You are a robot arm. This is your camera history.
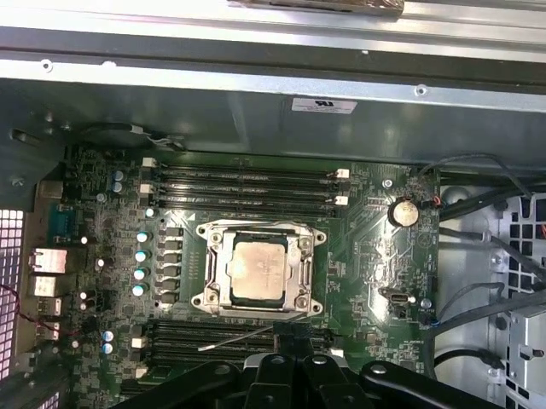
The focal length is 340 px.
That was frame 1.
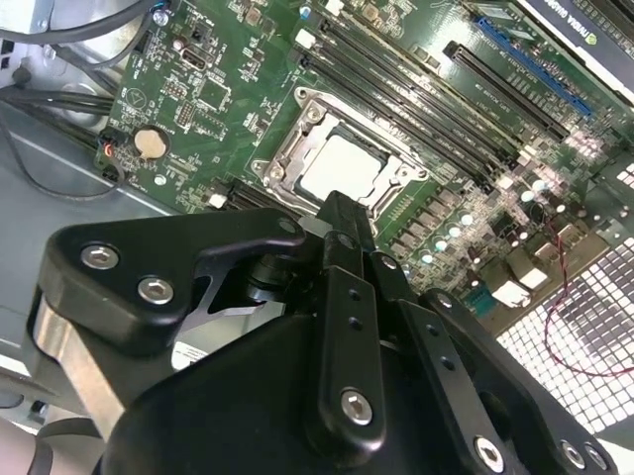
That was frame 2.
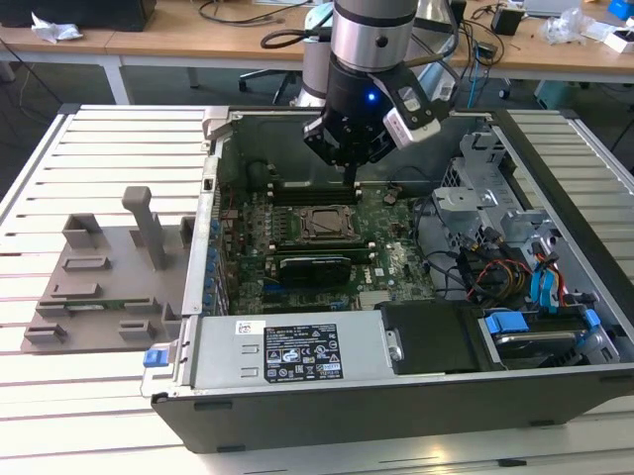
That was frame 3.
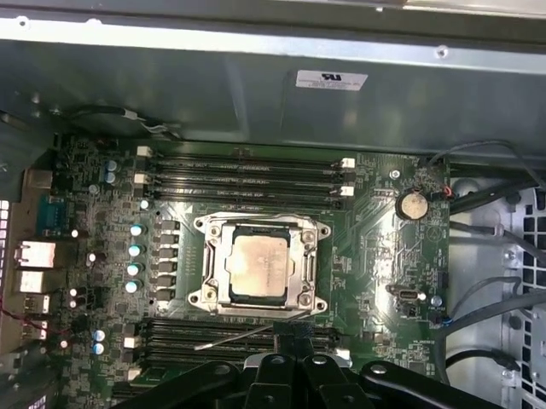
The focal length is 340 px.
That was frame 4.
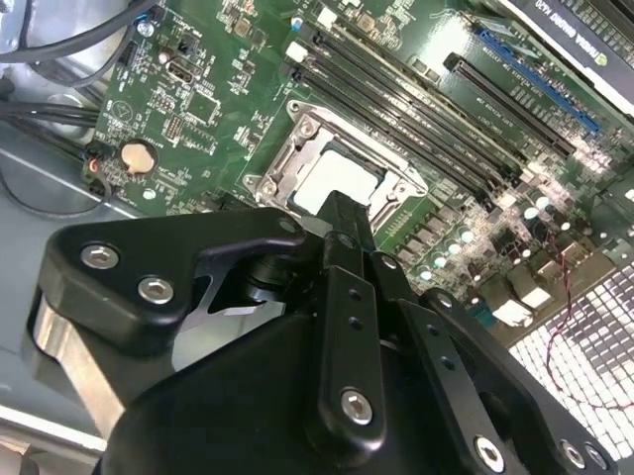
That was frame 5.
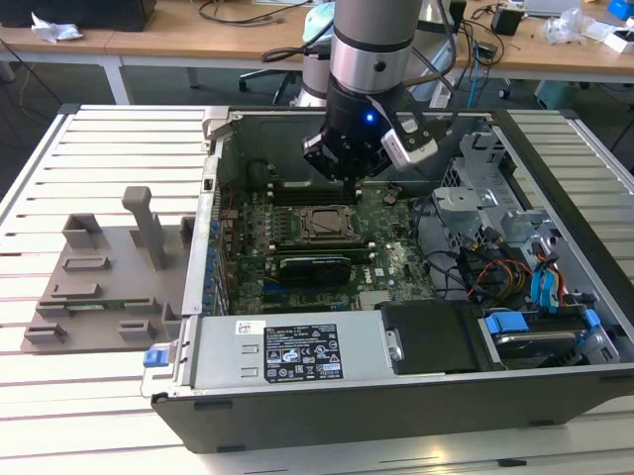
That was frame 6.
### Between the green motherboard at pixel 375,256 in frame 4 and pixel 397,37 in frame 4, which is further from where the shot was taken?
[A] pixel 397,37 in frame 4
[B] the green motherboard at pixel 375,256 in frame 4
B

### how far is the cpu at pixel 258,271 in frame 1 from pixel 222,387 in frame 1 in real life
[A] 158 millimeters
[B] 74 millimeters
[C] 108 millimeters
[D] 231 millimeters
A

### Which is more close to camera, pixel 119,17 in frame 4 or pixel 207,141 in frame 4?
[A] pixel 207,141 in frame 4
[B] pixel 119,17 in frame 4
B

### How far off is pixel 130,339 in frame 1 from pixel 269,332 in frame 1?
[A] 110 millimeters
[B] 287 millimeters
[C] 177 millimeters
A

